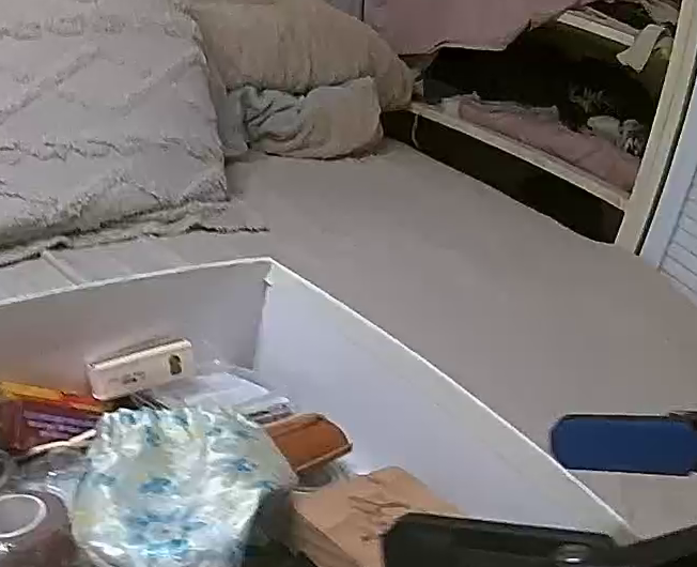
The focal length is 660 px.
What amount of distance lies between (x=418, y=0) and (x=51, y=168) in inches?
33.61

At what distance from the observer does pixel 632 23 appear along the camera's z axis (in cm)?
97.2

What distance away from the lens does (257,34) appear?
99.9cm

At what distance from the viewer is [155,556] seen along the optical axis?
0.628 ft

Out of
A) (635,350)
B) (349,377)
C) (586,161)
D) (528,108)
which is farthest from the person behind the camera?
(528,108)

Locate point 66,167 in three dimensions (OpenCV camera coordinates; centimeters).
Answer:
(-27.6, -13.1, 62.9)

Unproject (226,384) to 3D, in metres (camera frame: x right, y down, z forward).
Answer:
(-0.069, 0.057, 0.365)

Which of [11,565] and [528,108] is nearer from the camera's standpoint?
[11,565]

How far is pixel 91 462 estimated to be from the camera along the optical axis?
236 millimetres

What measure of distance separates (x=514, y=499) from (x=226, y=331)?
0.196 meters

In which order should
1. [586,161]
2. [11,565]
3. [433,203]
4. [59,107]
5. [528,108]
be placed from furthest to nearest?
[528,108] → [586,161] → [433,203] → [59,107] → [11,565]

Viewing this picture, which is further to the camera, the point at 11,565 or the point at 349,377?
the point at 349,377

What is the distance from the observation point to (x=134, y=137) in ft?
2.273

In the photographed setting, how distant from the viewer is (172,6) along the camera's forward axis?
76.0 centimetres

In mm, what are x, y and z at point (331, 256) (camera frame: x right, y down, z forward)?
(-17, -30, 736)

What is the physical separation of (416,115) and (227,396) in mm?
1057

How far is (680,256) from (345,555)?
924mm

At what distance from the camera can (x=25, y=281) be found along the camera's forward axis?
0.551 metres

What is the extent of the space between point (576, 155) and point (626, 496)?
31.54 inches

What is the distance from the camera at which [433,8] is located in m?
1.179

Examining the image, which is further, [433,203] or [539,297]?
[433,203]

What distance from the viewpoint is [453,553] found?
0.124 meters

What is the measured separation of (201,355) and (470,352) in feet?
0.978
